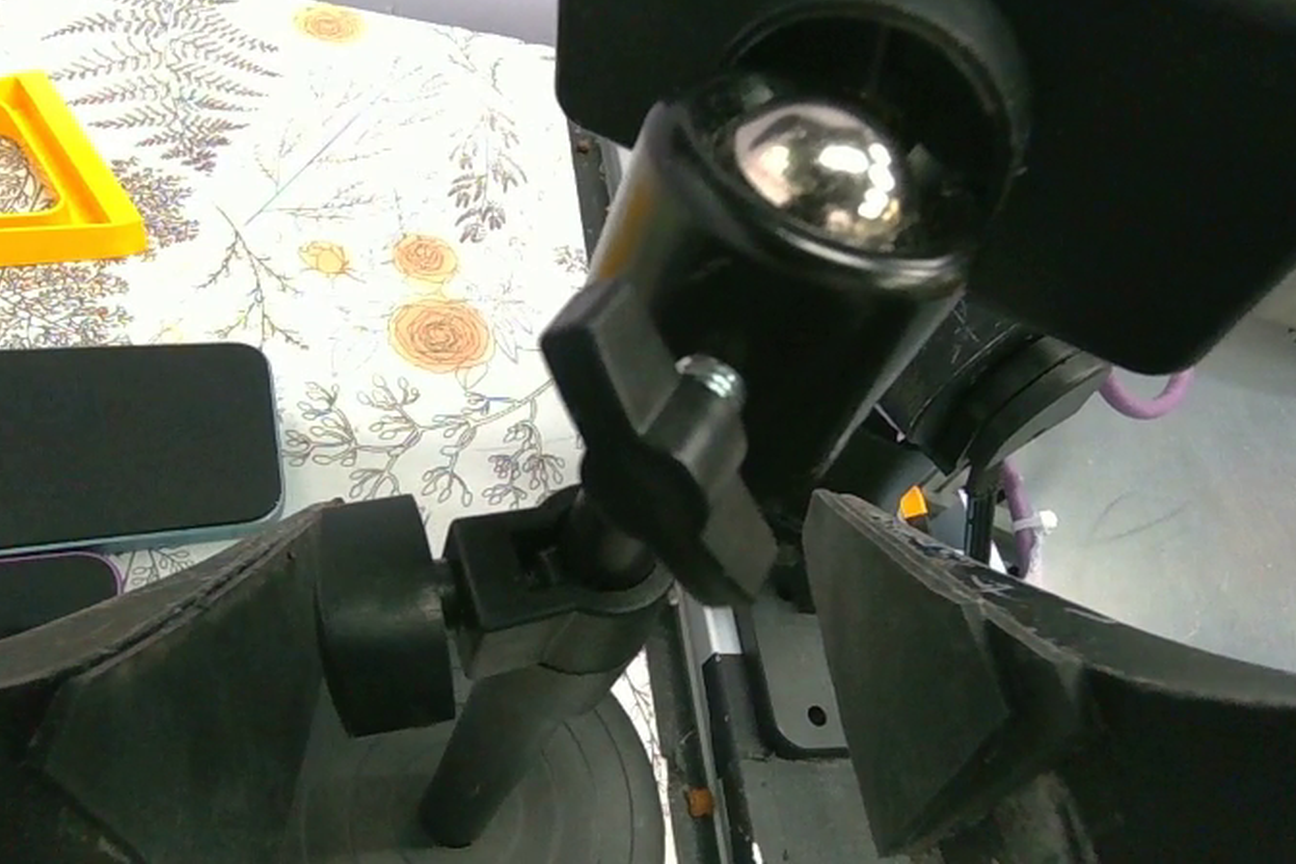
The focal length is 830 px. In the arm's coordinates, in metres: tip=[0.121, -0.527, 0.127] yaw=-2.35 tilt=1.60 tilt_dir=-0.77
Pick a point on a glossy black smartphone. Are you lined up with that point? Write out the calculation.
Glossy black smartphone: pixel (2, 450)
Going straight down, the gripper lands at: (483, 725)
Gap right in the picture ≈ -0.145 m
Gap up in the picture ≈ 0.062 m
Picture right, in the arm's axes = (cos(yaw), sin(yaw)) = (cos(-2.35), sin(-2.35)) = (-0.703, -0.711)
Picture up, in the arm's axes = (-sin(yaw), cos(yaw)) = (0.711, -0.703)
Move = gap right × picture right + gap up × picture up = -0.145 × (-0.703, -0.711) + 0.062 × (0.711, -0.703) = (0.146, 0.060) m
New position = tip + move = (0.121, -0.527) + (0.146, 0.060) = (0.267, -0.467) m
Distance to move = √(0.146² + 0.060²) = 0.158 m
Lined up (within 0.02 m)? 0.158 ≥ 0.02, so no
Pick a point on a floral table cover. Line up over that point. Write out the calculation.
Floral table cover: pixel (330, 141)
Going straight down, the gripper lands at: (483, 725)
Gap right in the picture ≈ -0.091 m
Gap up in the picture ≈ 0.249 m
Picture right, in the arm's axes = (cos(yaw), sin(yaw)) = (cos(-2.35), sin(-2.35)) = (-0.703, -0.711)
Picture up, in the arm's axes = (-sin(yaw), cos(yaw)) = (0.711, -0.703)
Move = gap right × picture right + gap up × picture up = -0.091 × (-0.703, -0.711) + 0.249 × (0.711, -0.703) = (0.241, -0.110) m
New position = tip + move = (0.121, -0.527) + (0.241, -0.110) = (0.362, -0.637) m
Distance to move = √(0.241² + (-0.110)²) = 0.265 m
Lined up already (within 0.02 m)? 0.265 ≥ 0.02, so no
